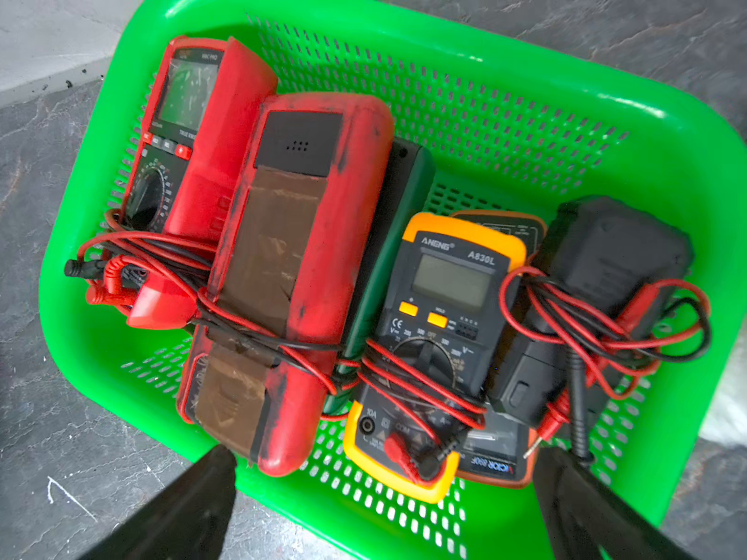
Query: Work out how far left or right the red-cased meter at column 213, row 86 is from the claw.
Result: left by 103 mm
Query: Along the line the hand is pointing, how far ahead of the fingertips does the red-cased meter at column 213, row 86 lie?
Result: 142 mm
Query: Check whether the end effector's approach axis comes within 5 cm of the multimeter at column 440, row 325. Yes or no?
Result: yes
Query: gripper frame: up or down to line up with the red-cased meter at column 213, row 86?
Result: up
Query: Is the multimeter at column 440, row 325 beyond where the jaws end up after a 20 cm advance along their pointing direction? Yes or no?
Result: no
